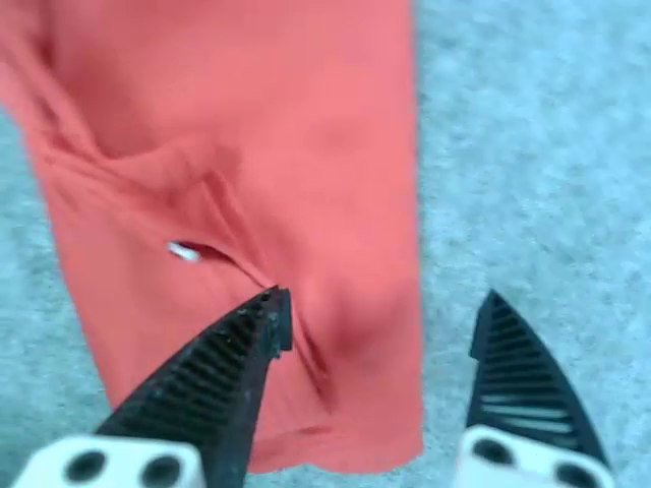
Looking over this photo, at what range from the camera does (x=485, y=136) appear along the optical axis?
15.5 cm

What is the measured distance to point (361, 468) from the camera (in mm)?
220

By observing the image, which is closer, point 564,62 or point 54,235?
point 564,62

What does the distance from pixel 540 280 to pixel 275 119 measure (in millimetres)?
117

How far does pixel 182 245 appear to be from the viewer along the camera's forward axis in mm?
169

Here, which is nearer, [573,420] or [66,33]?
[573,420]

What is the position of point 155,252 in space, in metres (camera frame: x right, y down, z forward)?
(-0.060, 0.006, 0.170)

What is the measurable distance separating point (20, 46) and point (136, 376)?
0.425 feet

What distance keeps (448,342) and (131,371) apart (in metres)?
0.13

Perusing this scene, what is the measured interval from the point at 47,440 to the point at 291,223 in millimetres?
168

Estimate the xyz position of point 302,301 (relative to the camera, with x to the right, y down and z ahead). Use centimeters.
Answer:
(-0.7, 2.5, 17.8)

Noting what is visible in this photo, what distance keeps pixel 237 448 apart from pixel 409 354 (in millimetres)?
115

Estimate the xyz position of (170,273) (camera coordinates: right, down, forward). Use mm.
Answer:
(-56, 14, 175)

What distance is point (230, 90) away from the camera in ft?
0.49

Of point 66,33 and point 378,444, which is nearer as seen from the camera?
point 66,33

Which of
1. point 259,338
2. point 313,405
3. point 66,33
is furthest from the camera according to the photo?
point 313,405

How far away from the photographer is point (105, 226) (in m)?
0.17

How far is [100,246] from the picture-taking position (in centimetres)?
17.0

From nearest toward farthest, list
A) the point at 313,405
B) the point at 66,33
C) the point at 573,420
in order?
the point at 573,420 < the point at 66,33 < the point at 313,405

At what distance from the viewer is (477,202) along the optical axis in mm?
165

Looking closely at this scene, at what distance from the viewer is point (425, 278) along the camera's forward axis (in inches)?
7.07

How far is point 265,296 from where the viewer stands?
131 mm
